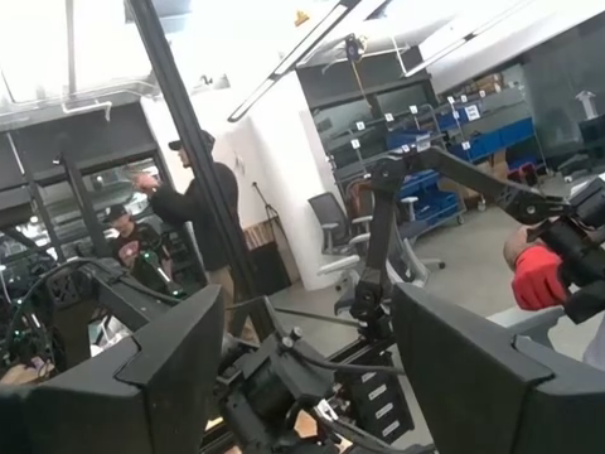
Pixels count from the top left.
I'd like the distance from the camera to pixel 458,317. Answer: The camera is separated from pixel 458,317 by 8.5 cm.
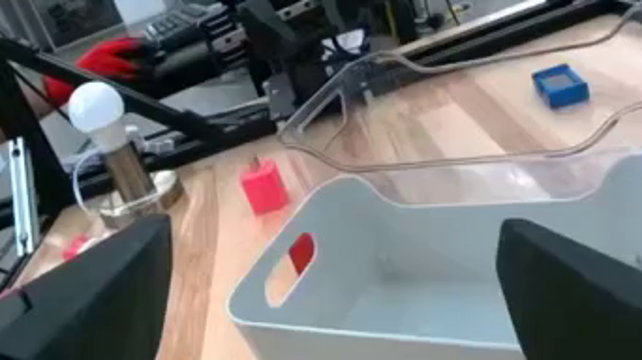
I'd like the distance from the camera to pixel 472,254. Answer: The camera is separated from pixel 472,254 by 38.3 cm.
